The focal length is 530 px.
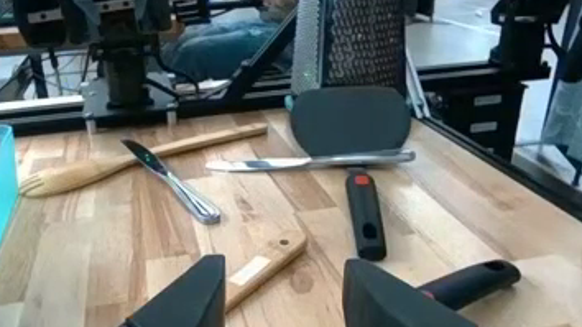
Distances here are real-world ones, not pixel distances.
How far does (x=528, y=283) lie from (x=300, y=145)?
28.8 centimetres

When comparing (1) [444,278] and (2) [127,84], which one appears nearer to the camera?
(1) [444,278]

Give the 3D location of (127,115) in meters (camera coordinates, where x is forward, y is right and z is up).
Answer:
(0.718, -0.225, 0.065)

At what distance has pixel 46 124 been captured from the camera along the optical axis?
0.725 metres

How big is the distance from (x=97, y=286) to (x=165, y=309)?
13.37 inches

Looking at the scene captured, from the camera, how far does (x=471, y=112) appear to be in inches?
34.44

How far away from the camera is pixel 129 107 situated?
0.727 metres

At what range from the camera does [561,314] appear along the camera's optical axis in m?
0.358

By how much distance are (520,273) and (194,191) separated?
0.303 meters

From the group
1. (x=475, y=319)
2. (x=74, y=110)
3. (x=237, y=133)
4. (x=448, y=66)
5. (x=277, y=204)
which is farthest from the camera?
(x=448, y=66)

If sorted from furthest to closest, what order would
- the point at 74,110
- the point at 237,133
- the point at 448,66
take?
the point at 448,66 → the point at 74,110 → the point at 237,133

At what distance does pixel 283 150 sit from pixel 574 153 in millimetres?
2133

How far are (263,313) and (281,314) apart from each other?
0.012 meters

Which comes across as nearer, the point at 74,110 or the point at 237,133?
the point at 237,133

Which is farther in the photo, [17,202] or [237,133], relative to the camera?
[237,133]

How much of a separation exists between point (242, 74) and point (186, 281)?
0.701 meters

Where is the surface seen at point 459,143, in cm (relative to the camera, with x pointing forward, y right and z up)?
(64.1, 19.4, 2.2)

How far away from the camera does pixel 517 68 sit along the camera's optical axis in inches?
35.02

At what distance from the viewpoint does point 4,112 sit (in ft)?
2.543

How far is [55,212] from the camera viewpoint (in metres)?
0.493

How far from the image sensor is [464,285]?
1.173 feet

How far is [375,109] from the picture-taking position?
61.8 centimetres

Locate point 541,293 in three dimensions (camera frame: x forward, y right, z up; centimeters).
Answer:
(37.9, 17.3, -9.1)
